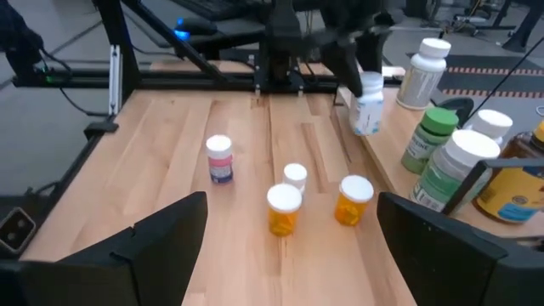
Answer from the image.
From the image, the width of the white-capped orange medicine bottle at 355,195 is estimated at 1.5 inches.
The true length of the white-capped orange medicine bottle at 355,195, not its pixel size, is 3.0 inches.
The green bottle at 435,128 is at a depth of 15.3 inches.
